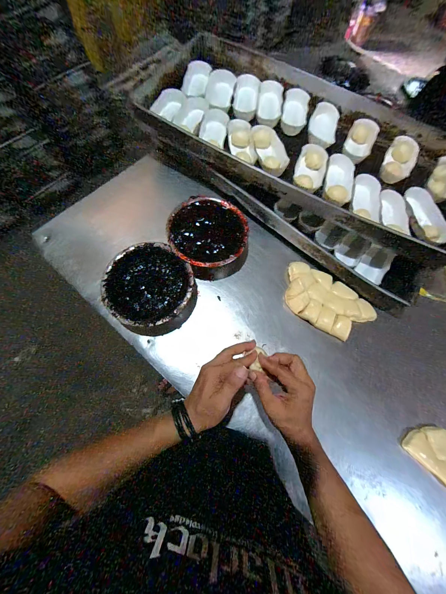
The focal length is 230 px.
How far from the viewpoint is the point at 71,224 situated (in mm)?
581

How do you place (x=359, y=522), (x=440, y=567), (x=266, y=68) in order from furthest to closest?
(x=266, y=68) → (x=440, y=567) → (x=359, y=522)

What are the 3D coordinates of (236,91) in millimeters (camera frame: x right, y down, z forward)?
(37, -573, 639)

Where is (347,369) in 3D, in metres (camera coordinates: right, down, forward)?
(0.284, 0.164, 0.520)

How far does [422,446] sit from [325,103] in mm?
850

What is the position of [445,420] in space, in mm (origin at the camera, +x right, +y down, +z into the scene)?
(478, 267, 493)

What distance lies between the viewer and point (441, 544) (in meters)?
0.403

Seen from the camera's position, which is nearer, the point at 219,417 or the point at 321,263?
the point at 219,417

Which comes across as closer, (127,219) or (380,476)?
(380,476)

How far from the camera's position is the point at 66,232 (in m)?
0.576

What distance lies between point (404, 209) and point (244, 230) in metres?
0.393

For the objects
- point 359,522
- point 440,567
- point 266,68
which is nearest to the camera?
point 359,522

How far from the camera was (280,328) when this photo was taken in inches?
20.76

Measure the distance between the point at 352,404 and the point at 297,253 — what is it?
1.213ft

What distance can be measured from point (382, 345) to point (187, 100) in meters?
0.775

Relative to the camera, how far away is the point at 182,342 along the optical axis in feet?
1.660

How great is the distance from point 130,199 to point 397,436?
85.6 cm

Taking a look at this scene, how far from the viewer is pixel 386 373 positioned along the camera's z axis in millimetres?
518

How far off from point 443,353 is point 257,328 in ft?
1.416

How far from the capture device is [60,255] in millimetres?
548

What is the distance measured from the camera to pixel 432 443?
448 mm

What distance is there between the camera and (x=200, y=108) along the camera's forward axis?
23.28 inches

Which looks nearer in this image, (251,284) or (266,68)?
(251,284)
